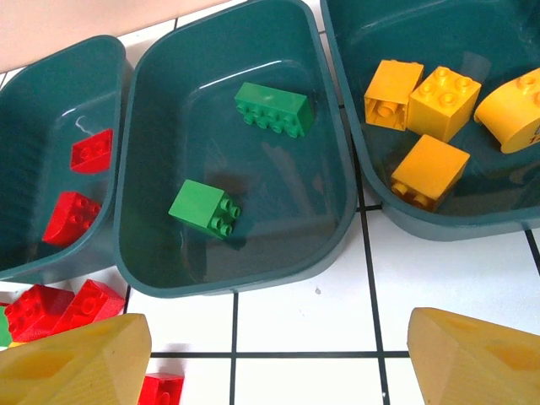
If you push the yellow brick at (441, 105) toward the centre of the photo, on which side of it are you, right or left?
right
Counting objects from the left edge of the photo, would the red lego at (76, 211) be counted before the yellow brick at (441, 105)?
yes
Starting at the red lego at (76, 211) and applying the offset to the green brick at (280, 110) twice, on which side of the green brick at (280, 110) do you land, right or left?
right
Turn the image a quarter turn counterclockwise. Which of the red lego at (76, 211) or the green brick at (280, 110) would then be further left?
the green brick
